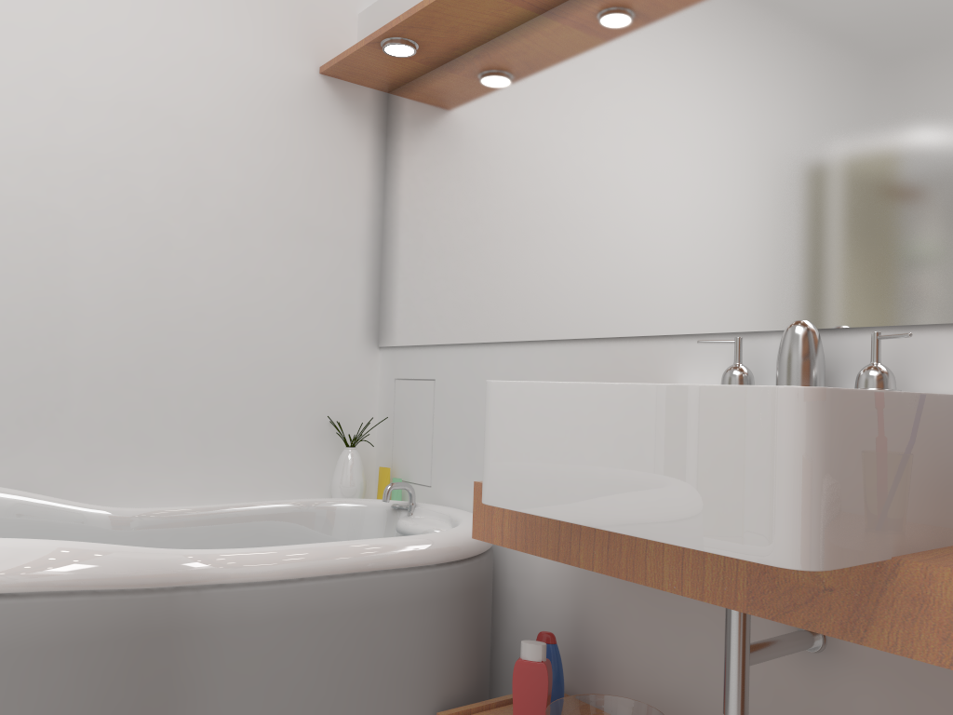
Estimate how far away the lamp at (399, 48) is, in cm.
246.4
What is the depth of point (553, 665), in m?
1.886
